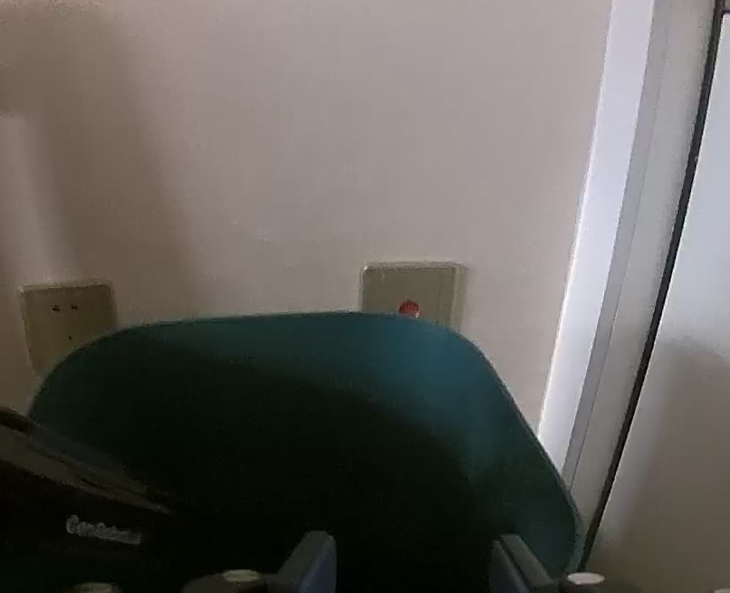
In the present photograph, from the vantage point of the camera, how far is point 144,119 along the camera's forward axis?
475mm

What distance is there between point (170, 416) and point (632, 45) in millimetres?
416

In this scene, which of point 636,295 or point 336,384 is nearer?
point 336,384

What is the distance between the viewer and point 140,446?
0.372m

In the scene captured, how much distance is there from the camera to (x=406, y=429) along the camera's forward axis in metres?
0.396

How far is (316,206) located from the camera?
1.707 feet

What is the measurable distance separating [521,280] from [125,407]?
342 mm

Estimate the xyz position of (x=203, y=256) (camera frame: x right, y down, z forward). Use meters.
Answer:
(-0.126, -0.033, 0.523)

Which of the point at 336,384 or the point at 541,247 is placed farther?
the point at 541,247

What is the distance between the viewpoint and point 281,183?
51.0 cm

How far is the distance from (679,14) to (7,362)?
602 millimetres

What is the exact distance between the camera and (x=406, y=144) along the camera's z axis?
51.1 cm

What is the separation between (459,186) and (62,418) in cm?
34.3

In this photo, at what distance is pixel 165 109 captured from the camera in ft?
1.561

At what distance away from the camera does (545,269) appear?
1.851 feet

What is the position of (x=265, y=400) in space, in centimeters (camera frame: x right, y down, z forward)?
(-5.9, 6.0, 39.7)

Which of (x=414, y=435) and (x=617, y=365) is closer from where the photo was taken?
(x=414, y=435)

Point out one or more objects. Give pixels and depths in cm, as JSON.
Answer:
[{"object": "socket", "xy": [66, 310], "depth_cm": 52.2}]
